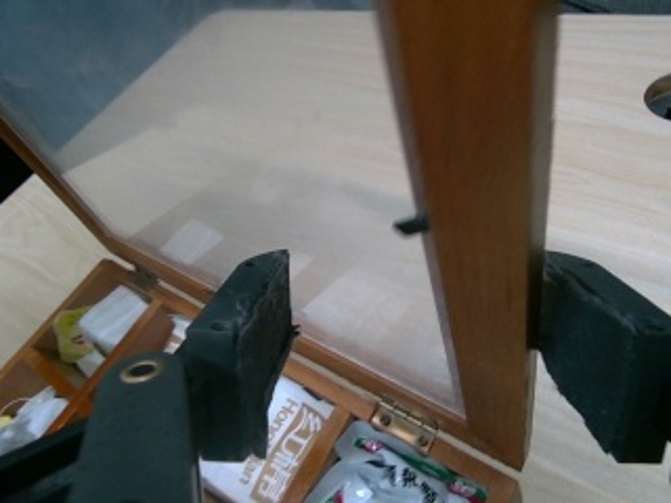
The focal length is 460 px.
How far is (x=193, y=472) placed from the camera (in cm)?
5.1

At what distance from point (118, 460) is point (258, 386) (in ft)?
0.095

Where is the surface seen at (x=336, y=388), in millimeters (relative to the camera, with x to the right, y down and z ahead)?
(1, 55, 182)

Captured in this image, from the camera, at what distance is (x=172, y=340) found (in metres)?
0.250

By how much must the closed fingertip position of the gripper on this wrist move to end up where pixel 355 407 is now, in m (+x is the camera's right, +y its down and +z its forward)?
(-0.010, 0.054, 0.064)

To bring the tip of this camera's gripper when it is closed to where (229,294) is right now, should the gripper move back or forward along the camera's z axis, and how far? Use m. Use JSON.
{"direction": "back", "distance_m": 0.030}

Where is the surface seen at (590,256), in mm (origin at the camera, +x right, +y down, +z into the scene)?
(134, 3, 229)

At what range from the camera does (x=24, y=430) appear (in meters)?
0.238

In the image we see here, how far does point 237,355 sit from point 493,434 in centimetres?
10.7

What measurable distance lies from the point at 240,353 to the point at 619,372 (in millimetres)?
58

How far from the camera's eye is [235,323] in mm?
72

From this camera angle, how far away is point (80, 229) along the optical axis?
411 millimetres

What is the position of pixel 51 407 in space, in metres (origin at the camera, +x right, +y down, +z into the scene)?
(-0.143, 0.079, 0.242)

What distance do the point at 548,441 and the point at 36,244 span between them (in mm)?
434

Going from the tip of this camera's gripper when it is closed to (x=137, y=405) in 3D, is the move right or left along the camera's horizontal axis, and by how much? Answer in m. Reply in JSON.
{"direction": "left", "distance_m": 0.043}

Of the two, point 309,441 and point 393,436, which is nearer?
point 393,436

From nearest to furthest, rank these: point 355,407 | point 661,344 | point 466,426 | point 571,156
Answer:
1. point 661,344
2. point 466,426
3. point 355,407
4. point 571,156

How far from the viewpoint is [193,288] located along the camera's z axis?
24.1cm

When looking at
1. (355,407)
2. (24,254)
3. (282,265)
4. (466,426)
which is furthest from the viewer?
(24,254)

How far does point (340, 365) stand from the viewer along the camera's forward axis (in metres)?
0.184

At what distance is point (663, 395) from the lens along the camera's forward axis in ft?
0.211

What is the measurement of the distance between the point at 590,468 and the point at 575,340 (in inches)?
5.48

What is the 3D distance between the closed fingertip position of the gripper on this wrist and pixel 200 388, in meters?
0.058

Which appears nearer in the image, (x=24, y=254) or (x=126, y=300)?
(x=126, y=300)

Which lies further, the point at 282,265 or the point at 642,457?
the point at 282,265

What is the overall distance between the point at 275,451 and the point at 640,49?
34.4 cm

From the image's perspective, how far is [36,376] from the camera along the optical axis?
0.270 meters
